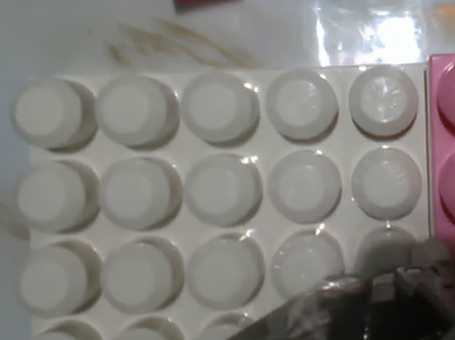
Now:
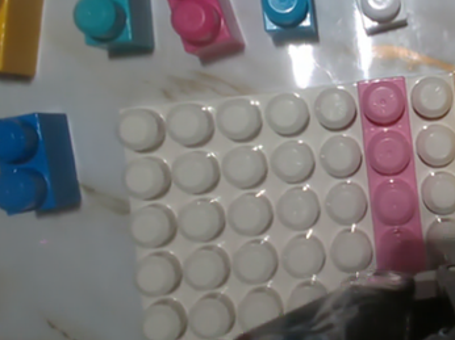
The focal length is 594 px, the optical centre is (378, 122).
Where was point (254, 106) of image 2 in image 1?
[247, 90]
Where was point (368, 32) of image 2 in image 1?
out of view
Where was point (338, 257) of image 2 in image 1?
out of view
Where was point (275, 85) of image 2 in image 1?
[288, 56]
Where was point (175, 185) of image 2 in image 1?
[104, 213]
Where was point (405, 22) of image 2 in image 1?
out of view
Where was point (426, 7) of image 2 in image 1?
out of view
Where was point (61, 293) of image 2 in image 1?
out of view
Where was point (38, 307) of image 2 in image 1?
out of view
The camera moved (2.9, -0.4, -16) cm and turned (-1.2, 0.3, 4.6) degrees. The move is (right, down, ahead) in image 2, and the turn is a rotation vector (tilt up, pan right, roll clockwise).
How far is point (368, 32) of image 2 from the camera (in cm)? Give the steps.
In image 1: out of view, so can't triangulate
Depth by eye ≈ 41.6 cm
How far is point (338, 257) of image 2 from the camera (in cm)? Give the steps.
In image 1: out of view, so can't triangulate
Depth by eye ≈ 39.2 cm
